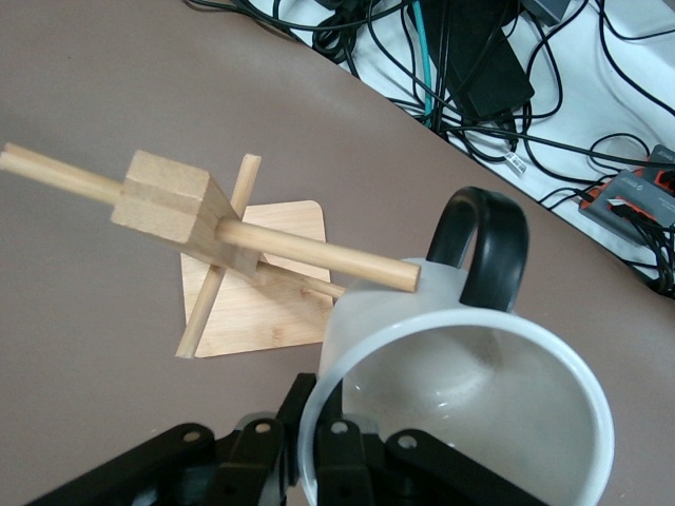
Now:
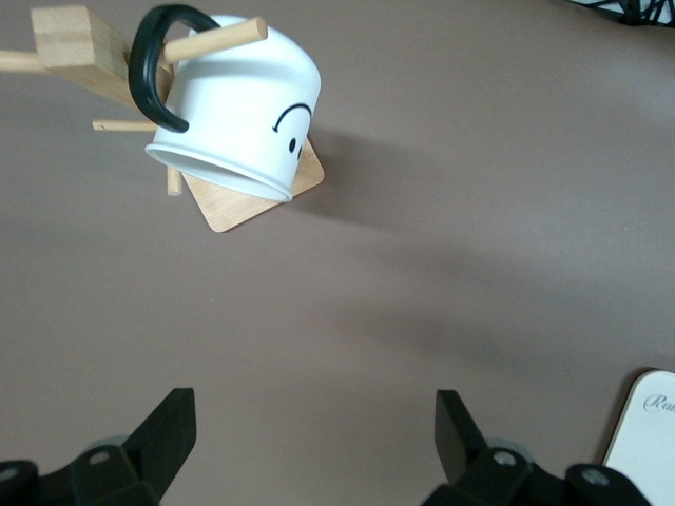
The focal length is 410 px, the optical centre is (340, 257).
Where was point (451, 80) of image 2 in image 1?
hidden
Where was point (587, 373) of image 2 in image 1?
out of view
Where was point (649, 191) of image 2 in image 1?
[648, 461]
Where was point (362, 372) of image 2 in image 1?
out of view
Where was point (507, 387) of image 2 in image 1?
out of view
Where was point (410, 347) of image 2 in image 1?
out of view
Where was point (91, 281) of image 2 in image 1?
[10, 353]
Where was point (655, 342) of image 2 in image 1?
out of view
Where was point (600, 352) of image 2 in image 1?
out of view
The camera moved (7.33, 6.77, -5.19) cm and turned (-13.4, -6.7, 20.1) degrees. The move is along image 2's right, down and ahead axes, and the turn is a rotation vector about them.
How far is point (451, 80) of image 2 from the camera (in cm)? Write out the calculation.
Same point in image 1: hidden, so can't triangulate
Estimated depth ≈ 50.3 cm
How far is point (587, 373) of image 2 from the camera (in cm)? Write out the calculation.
Same point in image 1: out of view, so can't triangulate
Estimated depth ≈ 54.7 cm
